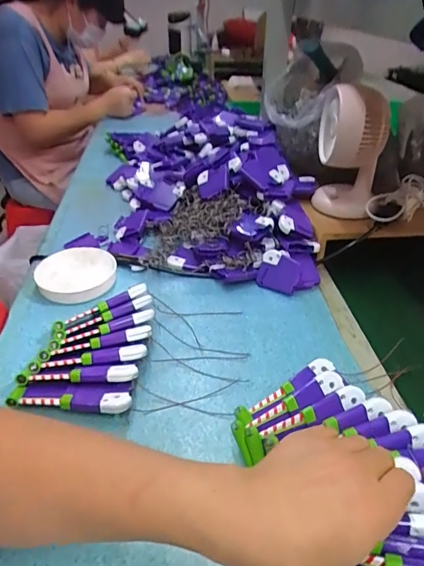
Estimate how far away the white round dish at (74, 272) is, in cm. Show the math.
Endpoints: (34, 282), (116, 266)
Actual size ≈ 11.5 cm
Apparent size = √((116 − 34)² + (282 − 266)²) = 84 px
Focal length ≈ 430 px
Depth = focal length × actual size ÷ apparent size = 430 × 11.5 ÷ 84 = 58.9 cm
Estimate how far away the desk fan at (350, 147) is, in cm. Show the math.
Endpoints: (360, 84), (339, 218)
Actual size ≈ 20.0 cm
Apparent size = √((360 − 339)² + (218 − 84)²) = 136 px
Depth = focal length × actual size ÷ apparent size = 430 × 20.0 ÷ 136 = 63.2 cm
